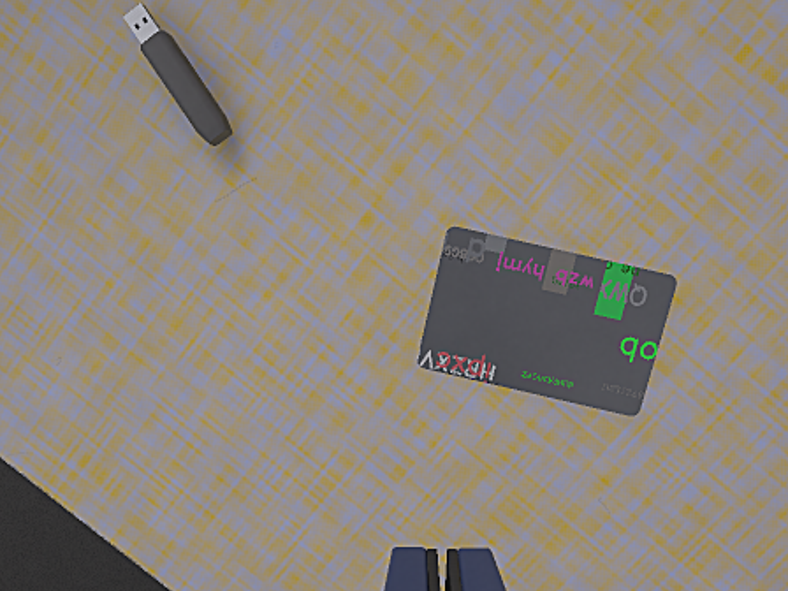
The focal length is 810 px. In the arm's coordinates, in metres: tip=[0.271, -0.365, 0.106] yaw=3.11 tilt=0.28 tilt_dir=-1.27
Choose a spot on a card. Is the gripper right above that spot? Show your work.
Card: at (546, 321)
Where the gripper would land: (454, 395)
Gap right in the image ≈ 0.033 m
Gap up in the image ≈ 0.029 m
Image right, in the arm's axes = (cos(yaw), sin(yaw)) = (cos(3.11), sin(3.11)) = (-1.000, 0.032)
Image up, in the arm's axes = (-sin(yaw), cos(yaw)) = (-0.032, -1.000)
Move = gap right × image right + gap up × image up = 0.033 × (-1.000, 0.032) + 0.029 × (-0.032, -1.000) = (-0.034, -0.028) m
New position = tip + move = (0.271, -0.365) + (-0.034, -0.028) = (0.237, -0.393) m
Length of the move = √((-0.034)² + (-0.028)²) = 0.044 m
Lined up (within 0.02 m)? 0.044 ≥ 0.02, so no
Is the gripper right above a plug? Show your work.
Plug: at (178, 76)
Where the gripper would land: (454, 395)
Gap right in the image ≈ -0.100 m
Gap up in the image ≈ 0.112 m
Image right, in the arm's axes = (cos(yaw), sin(yaw)) = (cos(3.11), sin(3.11)) = (-1.000, 0.032)
Image up, in the arm's axes = (-sin(yaw), cos(yaw)) = (-0.032, -1.000)
Move = gap right × image right + gap up × image up = -0.100 × (-1.000, 0.032) + 0.112 × (-0.032, -1.000) = (0.096, -0.115) m
New position = tip + move = (0.271, -0.365) + (0.096, -0.115) = (0.367, -0.480) m
Length of the move = √(0.096² + (-0.115)²) = 0.150 m
Lined up (within 0.02 m)? 0.150 ≥ 0.02, so no
